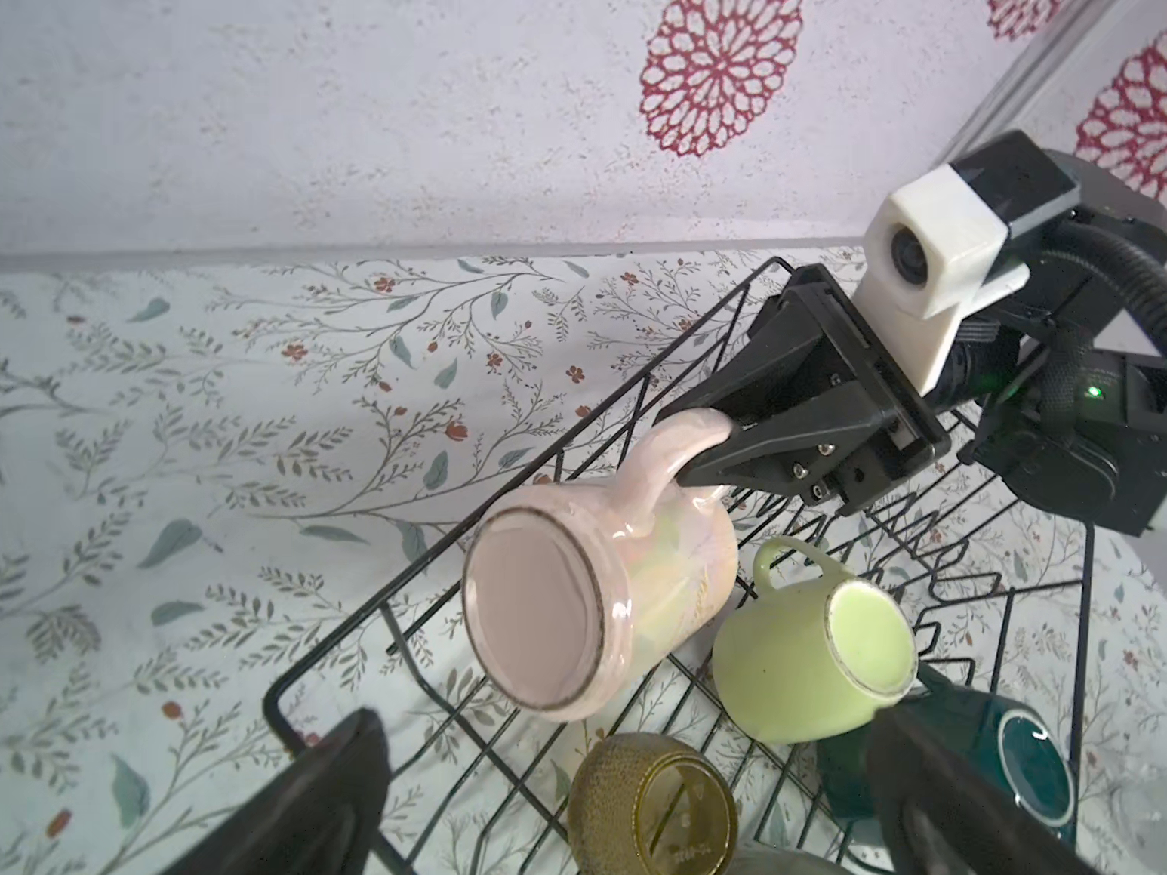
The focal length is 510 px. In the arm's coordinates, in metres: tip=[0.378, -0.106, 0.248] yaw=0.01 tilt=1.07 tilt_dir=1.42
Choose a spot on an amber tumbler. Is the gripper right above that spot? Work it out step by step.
Amber tumbler: pixel (651, 803)
Going straight down, the gripper lands at: (505, 786)
Offset right in the picture: about 0.054 m
Offset up in the picture: about -0.009 m
Picture right, in the arm's axes = (cos(yaw), sin(yaw)) = (cos(0.01), sin(0.01)) = (1.000, 0.010)
Picture up, in the arm's axes = (-sin(yaw), cos(yaw)) = (-0.010, 1.000)
Move = offset right * picture right + offset up * picture up = 0.054 * (1.000, 0.010) + (-0.009) * (-0.010, 1.000) = (0.054, -0.008) m
Goal = tip + move = (0.378, -0.106) + (0.054, -0.008) = (0.432, -0.114) m
Length of the move = sqrt(0.054^2 + (-0.008)^2) = 0.055 m
Lined up (within 0.02 m)? 0.055 >= 0.02, so no
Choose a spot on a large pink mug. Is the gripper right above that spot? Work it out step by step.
Large pink mug: pixel (601, 568)
Going straight down, the gripper lands at: (505, 786)
Offset right in the picture: about 0.008 m
Offset up in the picture: about 0.055 m
Picture right, in the arm's axes = (cos(yaw), sin(yaw)) = (cos(0.01), sin(0.01)) = (1.000, 0.010)
Picture up, in the arm's axes = (-sin(yaw), cos(yaw)) = (-0.010, 1.000)
Move = offset right * picture right + offset up * picture up = 0.008 * (1.000, 0.010) + 0.055 * (-0.010, 1.000) = (0.007, 0.055) m
Goal = tip + move = (0.378, -0.106) + (0.007, 0.055) = (0.385, -0.051) m
Length of the move = sqrt(0.007^2 + 0.055^2) = 0.055 m
Lined up (within 0.02 m)? 0.055 >= 0.02, so no
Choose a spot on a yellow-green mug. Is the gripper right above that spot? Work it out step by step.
Yellow-green mug: pixel (812, 662)
Going straight down, the gripper lands at: (505, 786)
Offset right in the picture: about 0.137 m
Offset up in the picture: about 0.048 m
Picture right, in the arm's axes = (cos(yaw), sin(yaw)) = (cos(0.01), sin(0.01)) = (1.000, 0.010)
Picture up, in the arm's axes = (-sin(yaw), cos(yaw)) = (-0.010, 1.000)
Move = offset right * picture right + offset up * picture up = 0.137 * (1.000, 0.010) + 0.048 * (-0.010, 1.000) = (0.137, 0.049) m
Goal = tip + move = (0.378, -0.106) + (0.137, 0.049) = (0.515, -0.057) m
Length of the move = sqrt(0.137^2 + 0.049^2) = 0.145 m
Lined up (within 0.02 m)? 0.145 >= 0.02, so no
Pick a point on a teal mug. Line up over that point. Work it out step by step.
Teal mug: pixel (989, 728)
Going straight down, the gripper lands at: (505, 786)
Offset right in the picture: about 0.221 m
Offset up in the picture: about 0.020 m
Picture right, in the arm's axes = (cos(yaw), sin(yaw)) = (cos(0.01), sin(0.01)) = (1.000, 0.010)
Picture up, in the arm's axes = (-sin(yaw), cos(yaw)) = (-0.010, 1.000)
Move = offset right * picture right + offset up * picture up = 0.221 * (1.000, 0.010) + 0.020 * (-0.010, 1.000) = (0.221, 0.022) m
Goal = tip + move = (0.378, -0.106) + (0.221, 0.022) = (0.599, -0.084) m
Length of the move = sqrt(0.221^2 + 0.022^2) = 0.222 m
Lined up already (within 0.02 m)? 0.222 >= 0.02, so no
